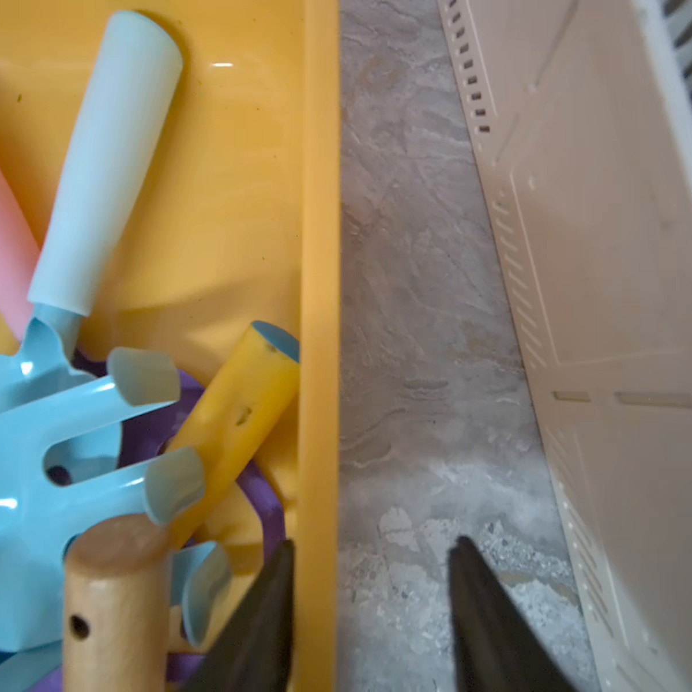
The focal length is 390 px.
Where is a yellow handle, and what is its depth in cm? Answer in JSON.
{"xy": [244, 402], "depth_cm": 11.7}
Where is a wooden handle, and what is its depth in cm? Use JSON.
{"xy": [117, 558], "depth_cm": 9.0}
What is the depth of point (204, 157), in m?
0.152
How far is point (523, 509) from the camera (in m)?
0.145
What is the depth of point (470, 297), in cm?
15.3
